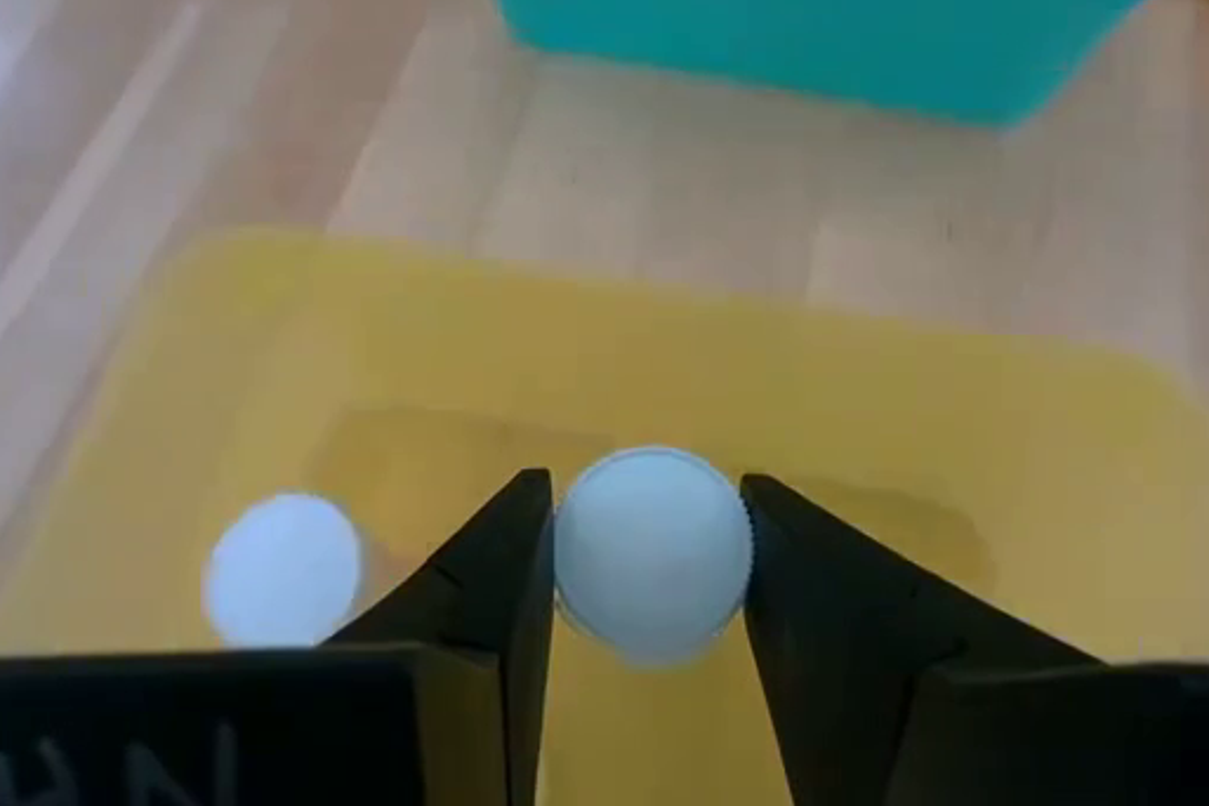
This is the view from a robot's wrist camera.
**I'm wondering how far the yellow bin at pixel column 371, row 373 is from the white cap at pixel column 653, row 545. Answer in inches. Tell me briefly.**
approx 4.5 inches

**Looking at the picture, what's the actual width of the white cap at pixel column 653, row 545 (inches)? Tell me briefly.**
Around 1.0 inches, I'd say.

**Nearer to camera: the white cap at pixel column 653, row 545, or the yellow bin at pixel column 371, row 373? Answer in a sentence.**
The white cap is in front.

